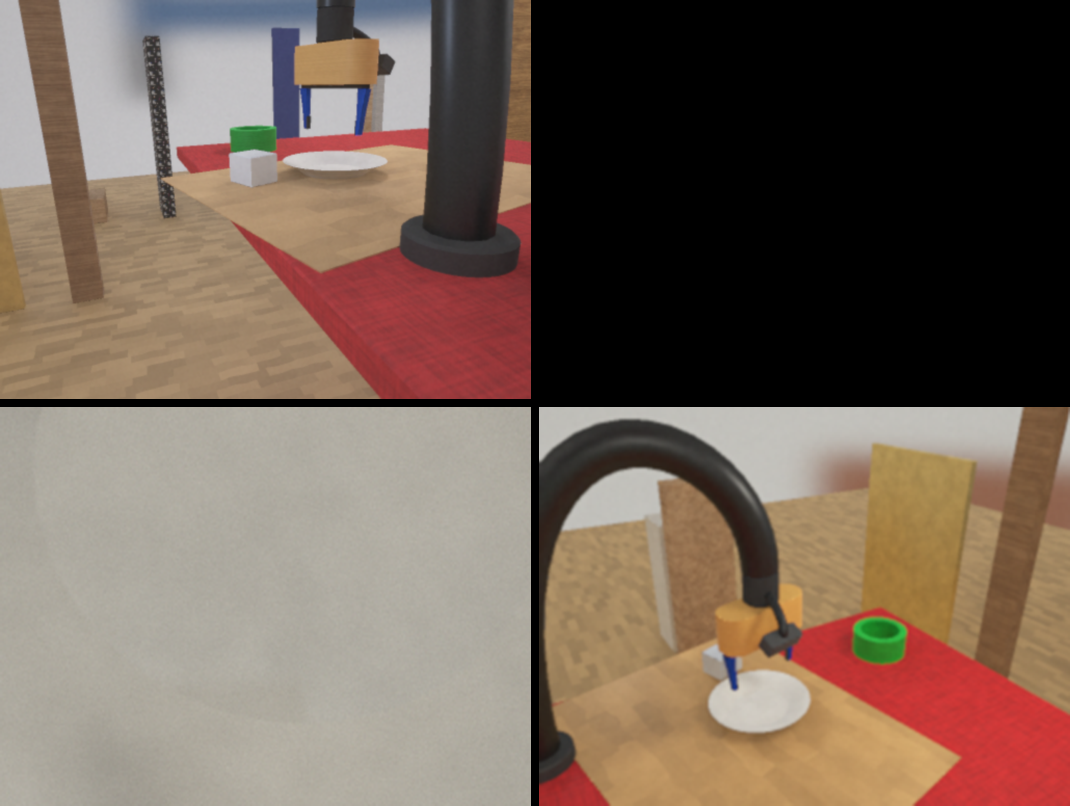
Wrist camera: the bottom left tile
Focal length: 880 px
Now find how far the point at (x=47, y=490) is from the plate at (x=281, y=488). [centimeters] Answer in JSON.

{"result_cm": 4.1}

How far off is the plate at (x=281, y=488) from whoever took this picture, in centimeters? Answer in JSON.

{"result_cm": 15.5}

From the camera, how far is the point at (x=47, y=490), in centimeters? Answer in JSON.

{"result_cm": 16.0}

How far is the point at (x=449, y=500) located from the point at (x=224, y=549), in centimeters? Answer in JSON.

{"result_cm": 4.1}

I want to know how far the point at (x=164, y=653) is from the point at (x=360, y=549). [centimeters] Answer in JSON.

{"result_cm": 4.4}

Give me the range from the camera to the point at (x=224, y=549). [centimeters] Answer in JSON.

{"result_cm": 16.2}

